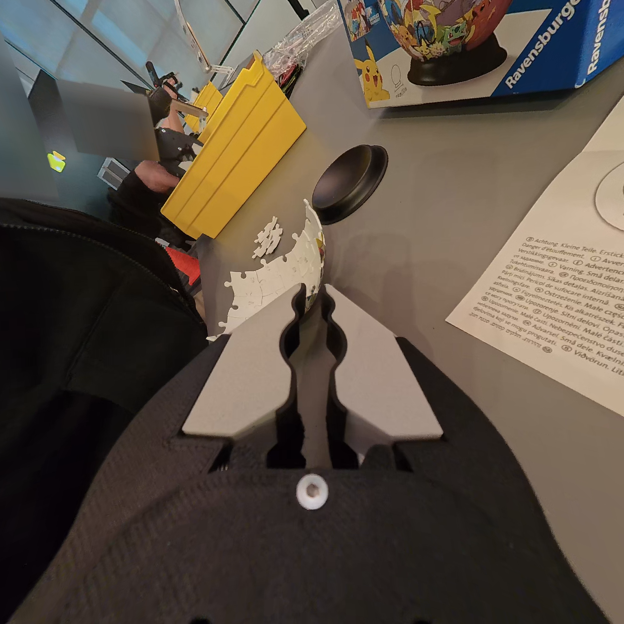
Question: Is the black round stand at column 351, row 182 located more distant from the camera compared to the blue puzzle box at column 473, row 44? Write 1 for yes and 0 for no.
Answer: 1

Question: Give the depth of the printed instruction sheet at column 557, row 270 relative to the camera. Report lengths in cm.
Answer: 11.6 cm

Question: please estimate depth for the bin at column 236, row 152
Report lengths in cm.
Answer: 41.9 cm

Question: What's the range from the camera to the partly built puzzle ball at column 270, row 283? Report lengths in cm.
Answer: 25.3 cm

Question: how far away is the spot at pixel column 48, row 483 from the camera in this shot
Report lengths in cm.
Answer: 17.8 cm

